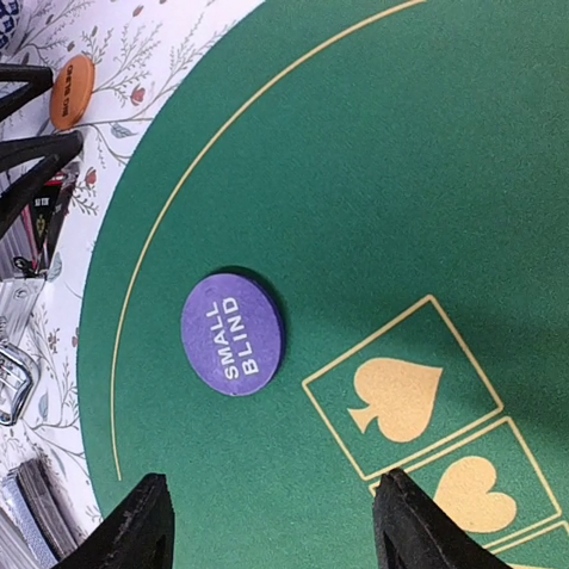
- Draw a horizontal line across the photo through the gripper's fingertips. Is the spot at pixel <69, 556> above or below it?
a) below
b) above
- a)
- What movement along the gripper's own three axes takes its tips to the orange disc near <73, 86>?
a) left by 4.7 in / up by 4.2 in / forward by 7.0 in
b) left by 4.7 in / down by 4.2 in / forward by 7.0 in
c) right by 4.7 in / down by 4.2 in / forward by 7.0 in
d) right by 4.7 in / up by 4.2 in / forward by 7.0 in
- a)
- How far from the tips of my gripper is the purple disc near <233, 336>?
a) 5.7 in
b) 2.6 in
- b)
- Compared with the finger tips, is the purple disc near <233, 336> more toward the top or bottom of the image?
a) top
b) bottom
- a)
